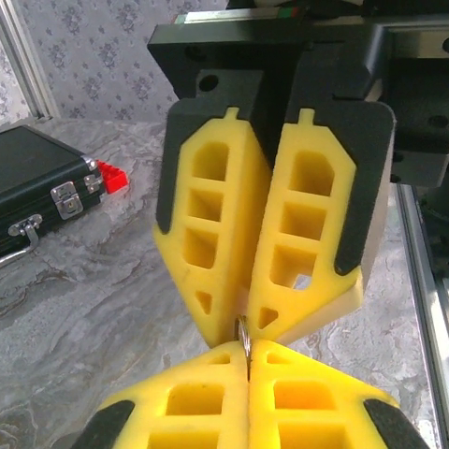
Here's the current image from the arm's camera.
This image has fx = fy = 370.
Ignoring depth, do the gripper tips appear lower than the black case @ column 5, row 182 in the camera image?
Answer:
Yes.
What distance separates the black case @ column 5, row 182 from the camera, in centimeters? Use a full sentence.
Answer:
The black case has a depth from the camera of 39.5 cm.
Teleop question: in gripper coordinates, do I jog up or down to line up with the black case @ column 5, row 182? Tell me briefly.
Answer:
It's down.
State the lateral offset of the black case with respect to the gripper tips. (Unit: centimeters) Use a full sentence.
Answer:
The left-right offset of the black case with respect to the end effector is 26.1 cm to the left.
